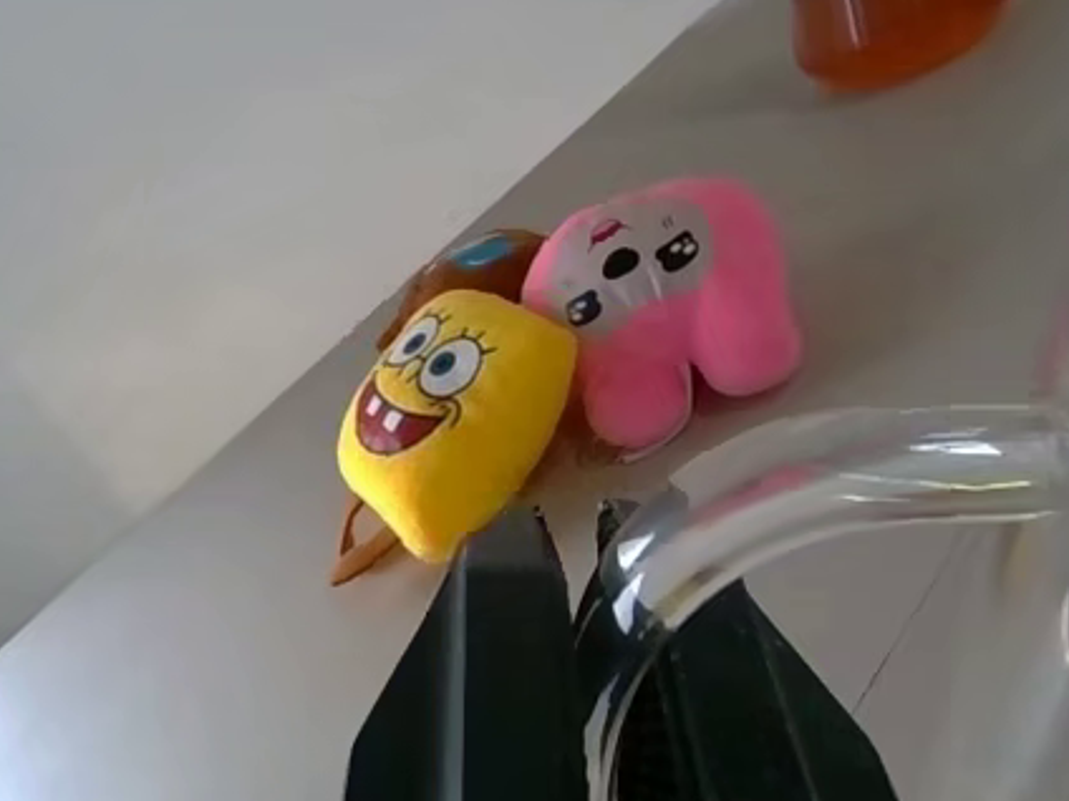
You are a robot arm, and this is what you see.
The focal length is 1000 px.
1. Ignore everything else; how wide is the pink plush toy seen at (664, 275)?
[a] 7.1 centimeters
[b] 3.4 centimeters
a
